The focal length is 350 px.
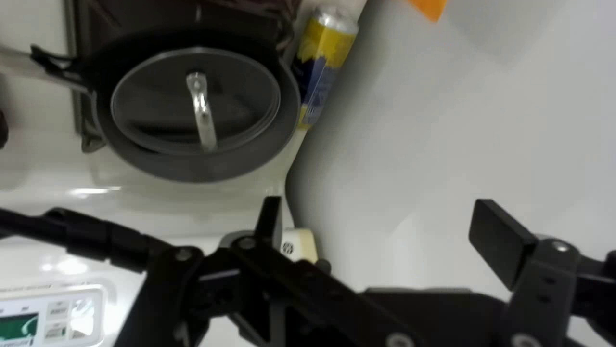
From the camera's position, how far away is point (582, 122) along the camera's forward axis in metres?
0.244

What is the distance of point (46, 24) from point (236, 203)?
1.051 ft

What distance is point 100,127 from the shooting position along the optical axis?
34.4 cm

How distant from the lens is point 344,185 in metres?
0.489

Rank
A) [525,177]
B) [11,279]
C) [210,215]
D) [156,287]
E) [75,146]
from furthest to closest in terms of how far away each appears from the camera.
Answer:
[210,215], [75,146], [11,279], [525,177], [156,287]

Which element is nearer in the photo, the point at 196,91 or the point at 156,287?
the point at 156,287

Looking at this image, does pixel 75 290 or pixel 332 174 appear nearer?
pixel 75 290

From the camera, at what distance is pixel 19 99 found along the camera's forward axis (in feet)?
1.250

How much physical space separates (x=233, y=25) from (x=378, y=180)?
0.245 meters

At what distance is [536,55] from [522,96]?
31 mm

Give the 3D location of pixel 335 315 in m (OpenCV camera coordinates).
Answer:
(0.005, 0.031, 0.077)

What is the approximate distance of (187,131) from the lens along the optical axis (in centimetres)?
42.1

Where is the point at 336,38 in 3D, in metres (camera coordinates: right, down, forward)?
(0.028, -0.145, 0.377)

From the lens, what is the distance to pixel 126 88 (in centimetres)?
31.9

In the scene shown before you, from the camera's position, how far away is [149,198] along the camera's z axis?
1.669 ft

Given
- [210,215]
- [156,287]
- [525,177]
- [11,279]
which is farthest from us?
[210,215]

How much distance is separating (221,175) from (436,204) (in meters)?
0.256

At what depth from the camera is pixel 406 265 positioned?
39.4cm

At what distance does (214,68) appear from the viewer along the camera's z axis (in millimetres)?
328

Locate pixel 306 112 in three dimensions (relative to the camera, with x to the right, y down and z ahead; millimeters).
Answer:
(-5, -77, 436)

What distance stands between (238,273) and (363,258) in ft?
1.208

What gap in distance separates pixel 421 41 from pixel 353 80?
0.376 ft

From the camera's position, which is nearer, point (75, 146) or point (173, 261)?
point (173, 261)
